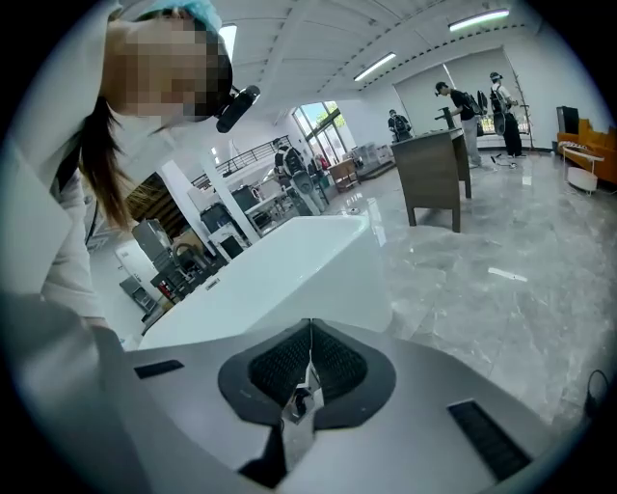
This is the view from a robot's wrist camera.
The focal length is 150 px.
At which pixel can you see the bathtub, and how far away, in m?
(281,271), 0.97 m
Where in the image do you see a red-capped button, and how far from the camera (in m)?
This image doesn't seem to have a red-capped button in it.
